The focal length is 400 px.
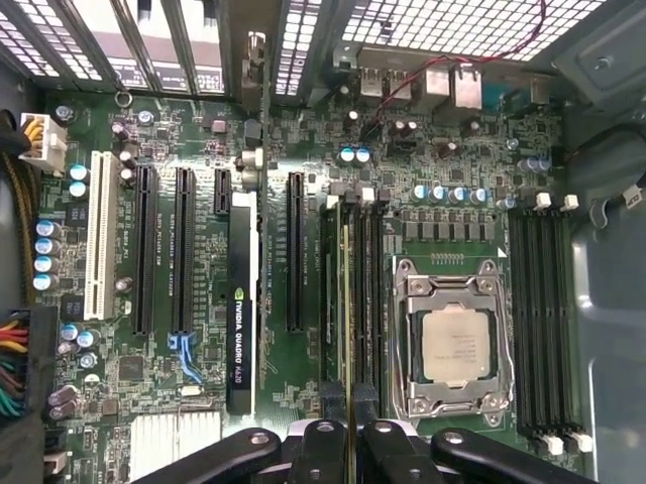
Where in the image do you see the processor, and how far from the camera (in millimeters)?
[454, 343], 237 millimeters

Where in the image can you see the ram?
(347, 304)

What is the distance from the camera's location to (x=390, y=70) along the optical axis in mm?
232

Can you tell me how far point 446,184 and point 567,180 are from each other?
90 mm

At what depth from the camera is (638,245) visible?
22.6 cm

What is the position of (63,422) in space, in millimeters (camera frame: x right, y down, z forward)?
(-132, 89, 201)

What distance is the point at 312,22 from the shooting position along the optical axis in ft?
0.531

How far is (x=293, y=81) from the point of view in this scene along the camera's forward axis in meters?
0.210

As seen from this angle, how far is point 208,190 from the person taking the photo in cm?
22.5

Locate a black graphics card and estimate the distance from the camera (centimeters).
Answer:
(240, 304), 15.6 centimeters

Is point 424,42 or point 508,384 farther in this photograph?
point 508,384

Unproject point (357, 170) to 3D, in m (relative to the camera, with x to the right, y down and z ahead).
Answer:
(0.022, -0.047, 0.242)

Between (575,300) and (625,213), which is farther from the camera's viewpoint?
(575,300)

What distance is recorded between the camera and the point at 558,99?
271 millimetres

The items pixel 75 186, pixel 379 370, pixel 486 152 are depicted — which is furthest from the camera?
pixel 486 152

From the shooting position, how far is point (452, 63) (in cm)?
22.4

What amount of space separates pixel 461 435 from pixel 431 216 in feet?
0.522

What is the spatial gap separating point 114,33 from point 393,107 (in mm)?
153

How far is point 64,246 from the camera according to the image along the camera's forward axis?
0.207 m

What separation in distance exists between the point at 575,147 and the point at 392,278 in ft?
0.502
